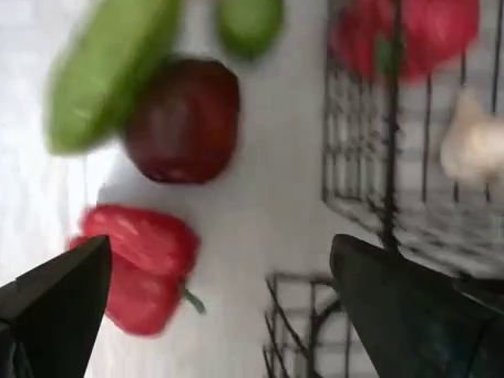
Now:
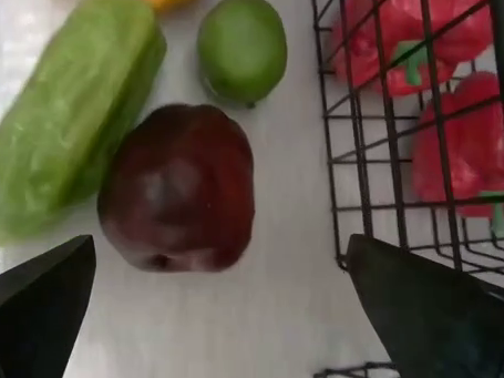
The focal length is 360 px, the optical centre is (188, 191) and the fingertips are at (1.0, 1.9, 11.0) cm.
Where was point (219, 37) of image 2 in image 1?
[228, 0]
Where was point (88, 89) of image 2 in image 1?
[119, 42]
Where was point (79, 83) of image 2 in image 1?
[113, 38]
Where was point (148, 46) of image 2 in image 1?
[169, 8]
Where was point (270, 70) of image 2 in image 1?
[266, 29]
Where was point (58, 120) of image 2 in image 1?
[94, 65]
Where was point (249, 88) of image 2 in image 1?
[249, 43]
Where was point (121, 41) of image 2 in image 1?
[147, 5]
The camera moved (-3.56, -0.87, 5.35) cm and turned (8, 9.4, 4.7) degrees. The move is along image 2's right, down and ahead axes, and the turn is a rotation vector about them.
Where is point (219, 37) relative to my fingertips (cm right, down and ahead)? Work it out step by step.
Same point in image 1: (228, 0)
Lens distortion: small
With the camera's turn undone = (228, 0) rotated by (-8, -9.4, -4.7) degrees = (155, 60)
Disparity in x = 155 - 219 = -64 px
Pixels from centre = 155 - 188 = -33 px
Depth = (focal length · move right - pixels from centre · move ahead) / disparity = (360 · (-3.56) - (-33) · 5.35) / (-64) = (-1281.6 - (-176.55)) / (-64) = -1105.05 / (-64) = 17.3 cm
Right of the camera = (x - centre x) · depth / focal length = (219 - 188) · 17.3 / 360 = 1.5 cm
Down from the camera = (y - centre y) · depth / focal length = (37 - 191) · 17.3 / 360 = -7.4 cm
From the fingertips = (right, down, depth) - fingertips = (1.5, -7.4, 17.3) - (1.0, 1.9, 11.0) = (0.5, -9.3, 6.3) cm
Would the fingertips close on that exact spot? no
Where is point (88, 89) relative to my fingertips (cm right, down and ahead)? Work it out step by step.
Same point in image 1: (119, 42)
Lens distortion: small
With the camera's turn undone = (119, 42) rotated by (-8, -9.4, -4.7) degrees = (50, 101)
Disparity in x = 50 - 88 = -38 px
Pixels from centre = 50 - 188 = -138 px
Depth = (focal length · move right - pixels from centre · move ahead) / disparity = (360 · (-3.56) - (-138) · 5.35) / (-38) = (-1281.6 - (-738.3)) / (-38) = -543.3 / (-38) = 14.3 cm
Right of the camera = (x - centre x) · depth / focal length = (88 - 188) · 14.3 / 360 = -4.0 cm
Down from the camera = (y - centre y) · depth / focal length = (89 - 191) · 14.3 / 360 = -4.1 cm
From the fingertips = (right, down, depth) - fingertips = (-4.0, -4.1, 14.3) - (1.0, 1.9, 11.0) = (-5.0, -6.0, 3.3) cm
Would the fingertips close on that exact spot? no
